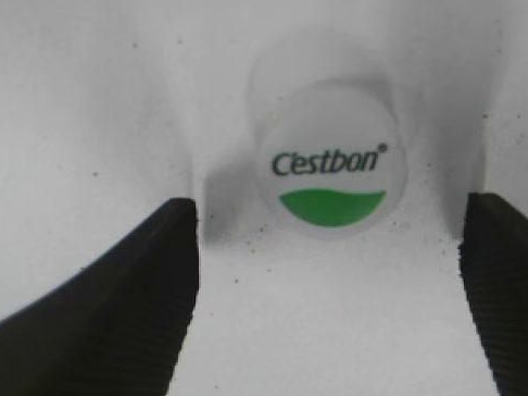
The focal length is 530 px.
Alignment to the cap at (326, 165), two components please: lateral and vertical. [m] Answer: left: 0.001 m, up: 0.026 m
